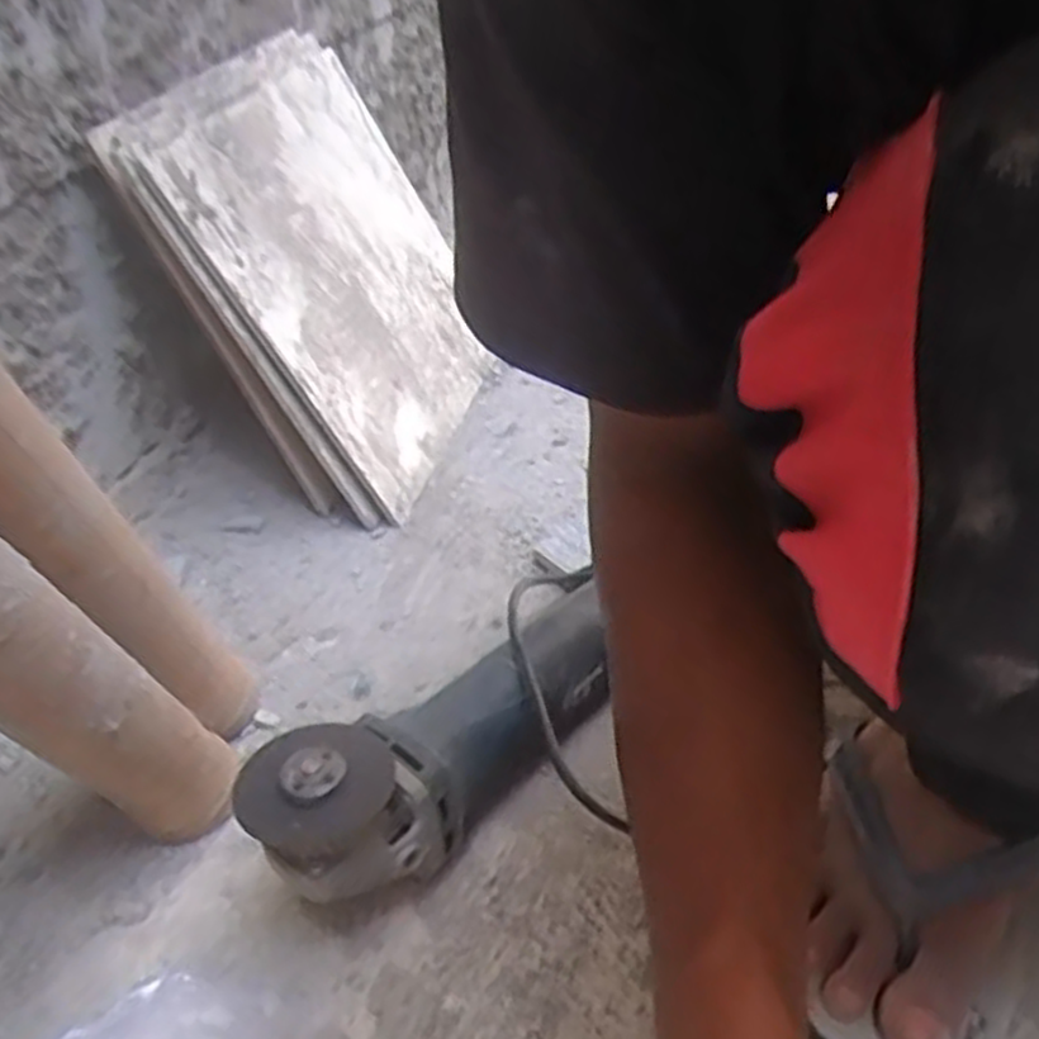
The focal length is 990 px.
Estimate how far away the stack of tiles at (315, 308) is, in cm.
77.2
